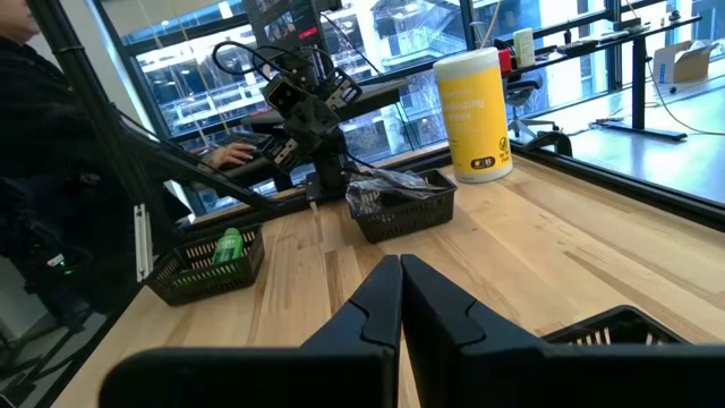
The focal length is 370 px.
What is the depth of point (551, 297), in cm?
35.0
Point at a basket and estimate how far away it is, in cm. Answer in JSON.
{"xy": [187, 279], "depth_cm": 50.5}
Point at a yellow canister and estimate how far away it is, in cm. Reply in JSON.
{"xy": [467, 71], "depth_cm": 57.9}
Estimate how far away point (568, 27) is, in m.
3.38
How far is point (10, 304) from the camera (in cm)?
252.2
